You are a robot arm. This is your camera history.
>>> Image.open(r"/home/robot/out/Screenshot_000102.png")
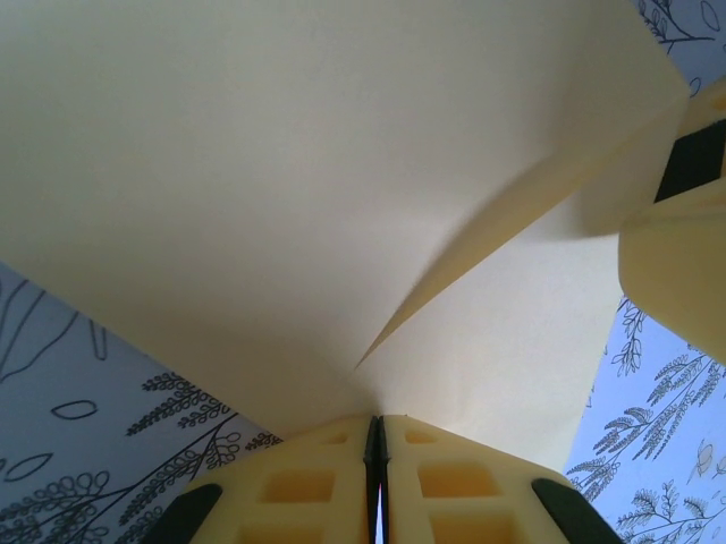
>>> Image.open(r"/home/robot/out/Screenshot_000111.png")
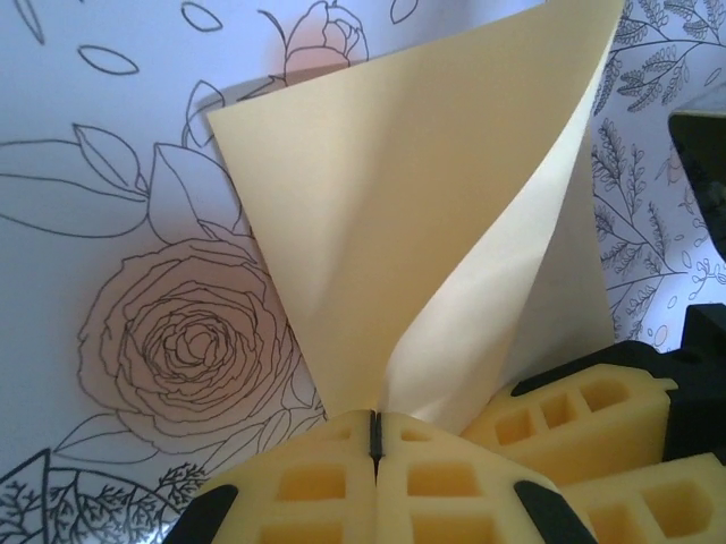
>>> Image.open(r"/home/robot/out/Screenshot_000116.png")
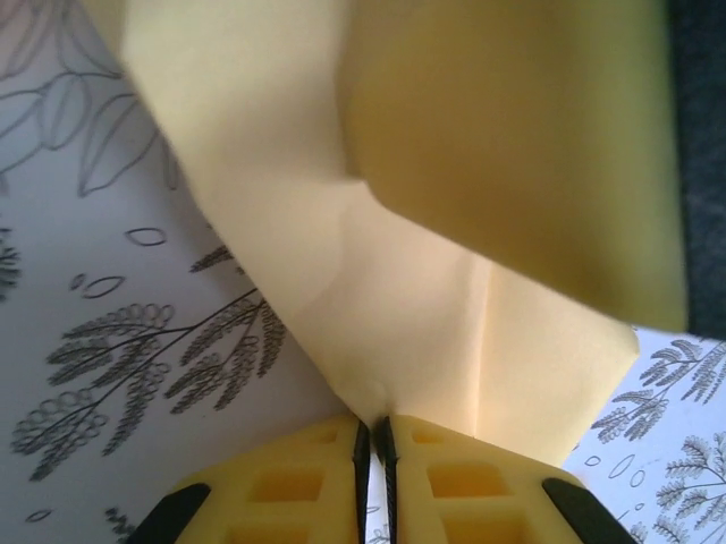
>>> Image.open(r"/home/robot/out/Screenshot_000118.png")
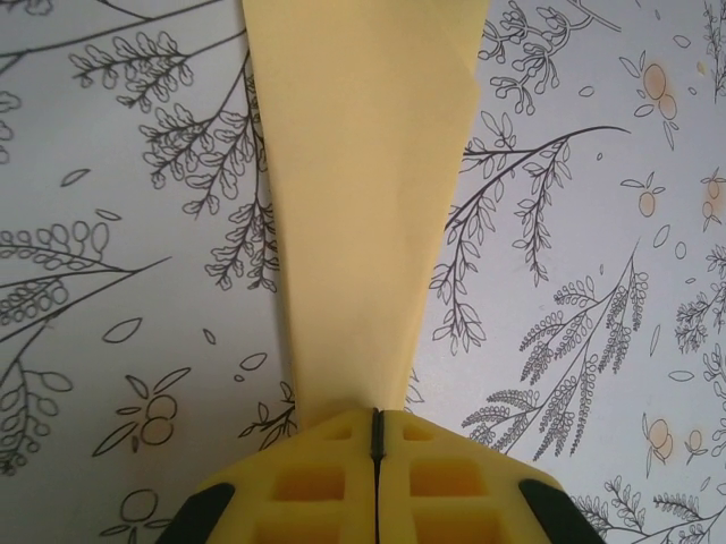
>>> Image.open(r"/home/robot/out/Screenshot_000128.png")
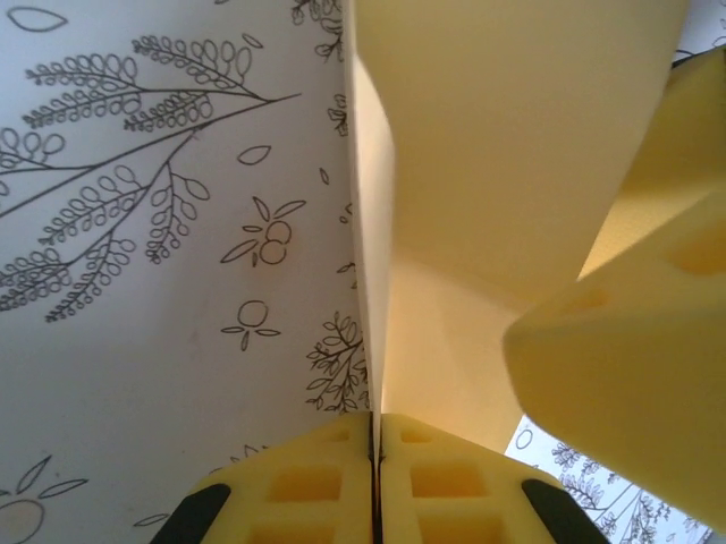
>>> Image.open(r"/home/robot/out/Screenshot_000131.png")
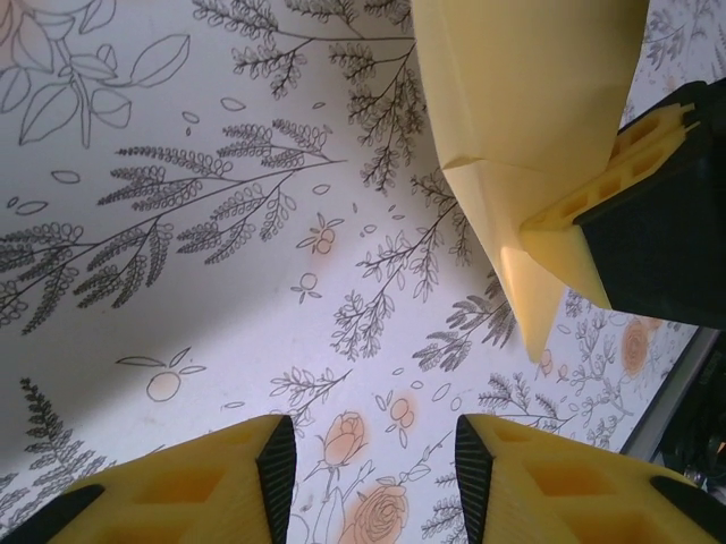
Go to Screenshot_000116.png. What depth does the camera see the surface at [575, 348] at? I'd say 11.1 centimetres.
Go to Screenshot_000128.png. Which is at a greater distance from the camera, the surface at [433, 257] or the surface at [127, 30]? The surface at [433, 257], it's more distant.
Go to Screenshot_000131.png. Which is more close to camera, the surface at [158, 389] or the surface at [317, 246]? The closer one is the surface at [158, 389].
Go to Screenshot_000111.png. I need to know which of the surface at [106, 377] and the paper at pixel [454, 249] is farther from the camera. The paper at pixel [454, 249] lies farther out.
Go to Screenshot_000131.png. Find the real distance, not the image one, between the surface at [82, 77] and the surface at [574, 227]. Approximately 13.7 centimetres.
